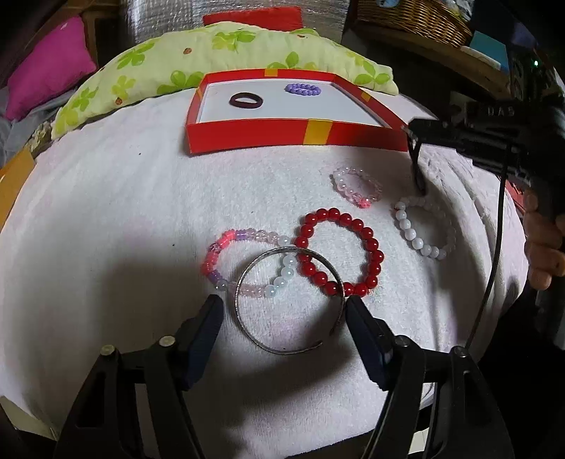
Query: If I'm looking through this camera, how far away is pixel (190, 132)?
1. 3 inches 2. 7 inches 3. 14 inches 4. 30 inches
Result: 2
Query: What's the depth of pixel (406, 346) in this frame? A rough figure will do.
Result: 3 inches.
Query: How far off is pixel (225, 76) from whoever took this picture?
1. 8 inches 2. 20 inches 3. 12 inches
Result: 3
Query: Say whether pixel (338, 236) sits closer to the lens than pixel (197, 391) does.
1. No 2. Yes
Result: 1
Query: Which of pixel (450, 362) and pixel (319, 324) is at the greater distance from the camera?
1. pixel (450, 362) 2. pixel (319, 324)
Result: 2
